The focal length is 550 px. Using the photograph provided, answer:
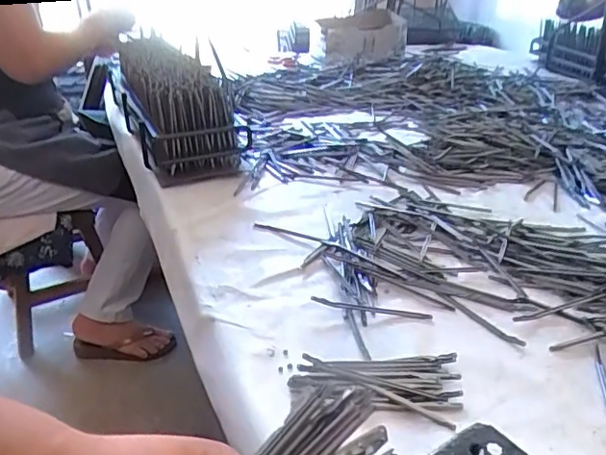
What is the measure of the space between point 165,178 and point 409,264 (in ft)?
1.287

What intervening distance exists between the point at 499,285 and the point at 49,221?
871 millimetres

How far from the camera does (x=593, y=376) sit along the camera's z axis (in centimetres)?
47.1

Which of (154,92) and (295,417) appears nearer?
(295,417)

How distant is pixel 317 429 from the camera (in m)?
0.250

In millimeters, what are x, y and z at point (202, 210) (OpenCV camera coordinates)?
(-136, -23, 747)

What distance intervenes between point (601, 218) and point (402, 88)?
569 millimetres

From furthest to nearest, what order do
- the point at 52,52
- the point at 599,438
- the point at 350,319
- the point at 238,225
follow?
the point at 52,52, the point at 238,225, the point at 350,319, the point at 599,438

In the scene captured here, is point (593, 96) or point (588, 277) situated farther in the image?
point (593, 96)

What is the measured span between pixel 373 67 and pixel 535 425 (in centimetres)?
93.9

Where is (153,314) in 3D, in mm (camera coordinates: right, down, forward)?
(-346, 200, 1276)

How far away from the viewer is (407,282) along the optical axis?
60.0 centimetres

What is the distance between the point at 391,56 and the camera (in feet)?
3.985

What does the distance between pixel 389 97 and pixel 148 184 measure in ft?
1.904

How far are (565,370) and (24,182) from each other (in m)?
0.970

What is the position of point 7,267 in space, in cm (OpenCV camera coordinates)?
(-58.3, 8.0, 108.7)

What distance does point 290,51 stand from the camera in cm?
161.5

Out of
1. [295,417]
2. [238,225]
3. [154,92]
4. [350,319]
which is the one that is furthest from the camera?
[154,92]

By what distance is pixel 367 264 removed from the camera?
621 mm

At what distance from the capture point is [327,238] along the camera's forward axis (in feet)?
2.258

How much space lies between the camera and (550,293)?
0.584 meters

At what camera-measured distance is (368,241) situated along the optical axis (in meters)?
0.664

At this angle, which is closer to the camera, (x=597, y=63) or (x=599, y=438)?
(x=599, y=438)
